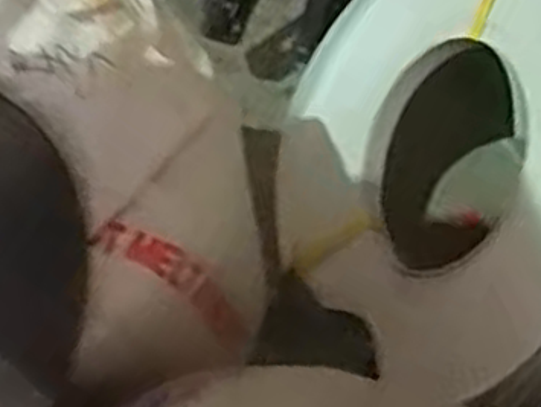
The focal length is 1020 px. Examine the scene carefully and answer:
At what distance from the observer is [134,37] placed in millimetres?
701

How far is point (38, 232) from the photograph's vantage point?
0.669 metres

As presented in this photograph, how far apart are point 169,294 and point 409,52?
378 millimetres

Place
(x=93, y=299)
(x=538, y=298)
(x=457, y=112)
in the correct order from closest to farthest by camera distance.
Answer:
(x=93, y=299), (x=538, y=298), (x=457, y=112)

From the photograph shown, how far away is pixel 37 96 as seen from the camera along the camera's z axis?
70.4cm

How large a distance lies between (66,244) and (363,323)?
0.941 ft

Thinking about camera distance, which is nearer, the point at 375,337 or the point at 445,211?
the point at 375,337

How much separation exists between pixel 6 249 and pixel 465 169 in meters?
0.462

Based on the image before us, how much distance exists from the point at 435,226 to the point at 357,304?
18.3cm

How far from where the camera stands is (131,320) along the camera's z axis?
2.188 ft

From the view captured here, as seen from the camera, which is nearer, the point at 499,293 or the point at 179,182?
the point at 179,182

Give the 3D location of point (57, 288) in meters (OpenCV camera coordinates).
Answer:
(-0.140, 0.056, 0.662)

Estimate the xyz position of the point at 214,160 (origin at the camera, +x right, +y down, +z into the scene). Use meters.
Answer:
(-0.039, -0.030, 0.705)

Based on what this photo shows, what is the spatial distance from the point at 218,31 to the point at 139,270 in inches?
14.80

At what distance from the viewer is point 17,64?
0.715m

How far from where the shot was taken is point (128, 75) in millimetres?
704

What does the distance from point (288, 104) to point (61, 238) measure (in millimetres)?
427

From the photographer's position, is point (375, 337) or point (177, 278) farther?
point (375, 337)

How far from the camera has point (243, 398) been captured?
0.547 meters

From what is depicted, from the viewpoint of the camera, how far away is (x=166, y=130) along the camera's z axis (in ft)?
2.292

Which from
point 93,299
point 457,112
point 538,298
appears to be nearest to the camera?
point 93,299

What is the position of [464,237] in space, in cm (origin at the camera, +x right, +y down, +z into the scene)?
(18.6, 3.2, 99.7)

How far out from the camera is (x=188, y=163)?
2.277 feet
